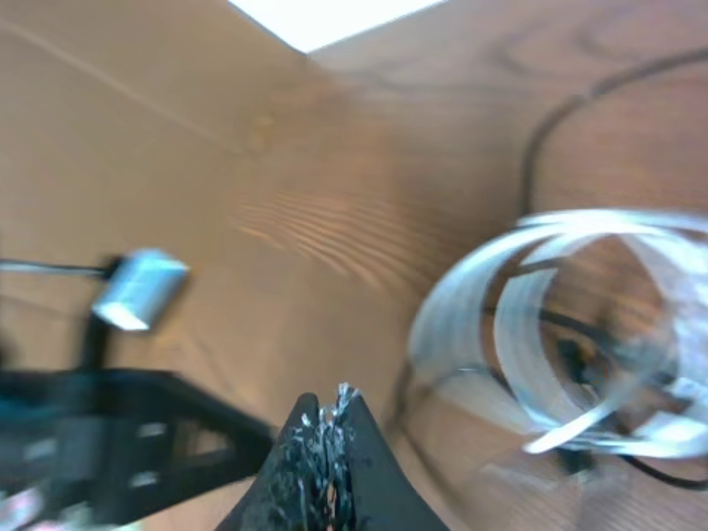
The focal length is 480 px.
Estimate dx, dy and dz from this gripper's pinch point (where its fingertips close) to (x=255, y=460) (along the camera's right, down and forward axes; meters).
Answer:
(-0.041, 0.062, 0.137)

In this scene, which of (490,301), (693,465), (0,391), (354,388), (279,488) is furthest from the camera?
(354,388)

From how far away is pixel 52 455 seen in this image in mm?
191

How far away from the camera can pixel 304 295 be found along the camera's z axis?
558mm

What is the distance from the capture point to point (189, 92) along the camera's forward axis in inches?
32.14

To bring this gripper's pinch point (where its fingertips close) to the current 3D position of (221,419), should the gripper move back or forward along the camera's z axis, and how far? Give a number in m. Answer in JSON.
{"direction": "forward", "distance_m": 0.135}

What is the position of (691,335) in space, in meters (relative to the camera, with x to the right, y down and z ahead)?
(0.174, 0.036, 0.260)

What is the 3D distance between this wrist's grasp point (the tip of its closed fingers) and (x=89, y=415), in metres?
0.151

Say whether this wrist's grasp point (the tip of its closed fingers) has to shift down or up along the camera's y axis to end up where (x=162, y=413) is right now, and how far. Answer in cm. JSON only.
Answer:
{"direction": "down", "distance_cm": 3.4}

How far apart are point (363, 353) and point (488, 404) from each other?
0.140 metres

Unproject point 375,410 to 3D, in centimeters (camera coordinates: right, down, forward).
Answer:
(1.7, 12.3, 40.7)

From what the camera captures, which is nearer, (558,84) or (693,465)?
(693,465)

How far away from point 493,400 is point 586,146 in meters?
0.188

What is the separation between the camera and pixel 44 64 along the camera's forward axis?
70.0 centimetres

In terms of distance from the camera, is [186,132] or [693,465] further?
[186,132]

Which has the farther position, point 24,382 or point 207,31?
point 207,31

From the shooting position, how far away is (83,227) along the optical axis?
77.2 centimetres

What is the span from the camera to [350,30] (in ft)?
2.434

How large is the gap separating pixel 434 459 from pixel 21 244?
2.392 feet

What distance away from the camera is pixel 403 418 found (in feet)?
1.250

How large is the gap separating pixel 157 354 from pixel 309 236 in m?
0.461

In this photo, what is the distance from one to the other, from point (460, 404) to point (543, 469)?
0.233 ft

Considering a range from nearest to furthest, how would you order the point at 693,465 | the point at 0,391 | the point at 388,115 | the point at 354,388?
the point at 0,391 → the point at 693,465 → the point at 354,388 → the point at 388,115

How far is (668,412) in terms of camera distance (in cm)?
25.5

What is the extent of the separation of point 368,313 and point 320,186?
0.228 metres

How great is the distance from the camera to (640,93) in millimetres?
332

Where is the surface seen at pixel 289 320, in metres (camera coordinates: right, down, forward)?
(-0.076, 0.065, 0.560)
